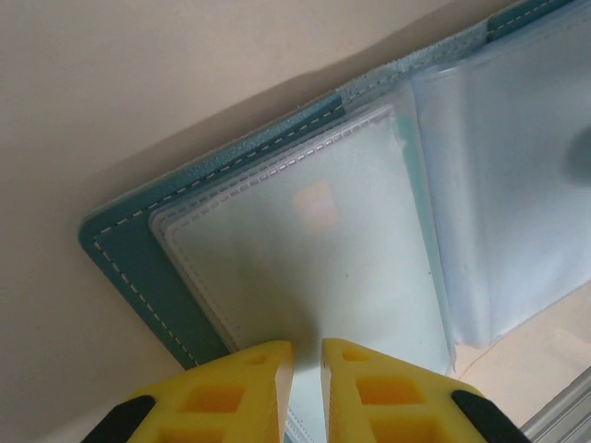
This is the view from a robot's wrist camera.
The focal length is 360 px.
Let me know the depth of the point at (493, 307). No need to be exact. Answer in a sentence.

The point at (493, 307) sits about 127 millimetres away.

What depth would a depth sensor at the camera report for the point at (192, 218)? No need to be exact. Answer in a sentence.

It's roughly 71 millimetres from the lens.

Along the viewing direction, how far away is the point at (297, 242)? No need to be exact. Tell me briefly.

82 millimetres from the camera.

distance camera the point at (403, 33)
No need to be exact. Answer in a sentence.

Its depth is about 87 millimetres.

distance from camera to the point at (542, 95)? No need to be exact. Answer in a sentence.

It's roughly 102 millimetres from the lens.

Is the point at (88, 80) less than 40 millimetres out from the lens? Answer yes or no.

No

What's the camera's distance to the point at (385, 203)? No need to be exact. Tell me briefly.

Estimated at 89 millimetres.

